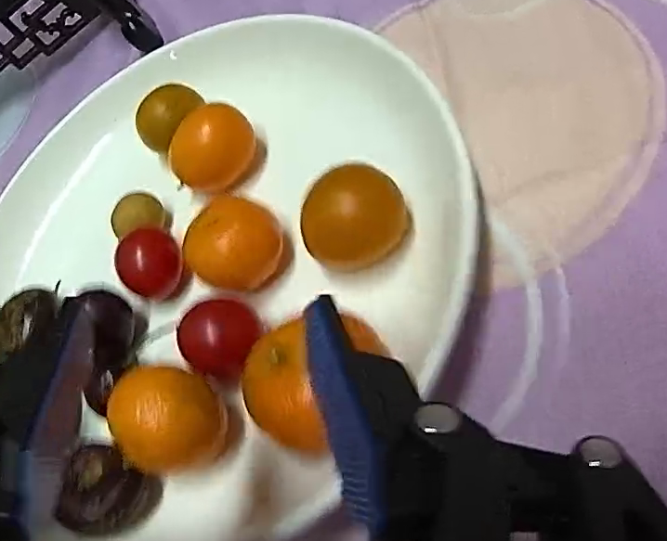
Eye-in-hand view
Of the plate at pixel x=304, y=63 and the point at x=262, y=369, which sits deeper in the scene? the plate at pixel x=304, y=63
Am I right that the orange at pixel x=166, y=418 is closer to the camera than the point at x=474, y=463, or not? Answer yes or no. no
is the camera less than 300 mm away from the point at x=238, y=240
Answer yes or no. yes
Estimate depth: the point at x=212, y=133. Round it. 23 cm
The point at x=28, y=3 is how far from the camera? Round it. 35 cm
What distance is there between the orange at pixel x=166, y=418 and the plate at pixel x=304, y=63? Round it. 17 cm
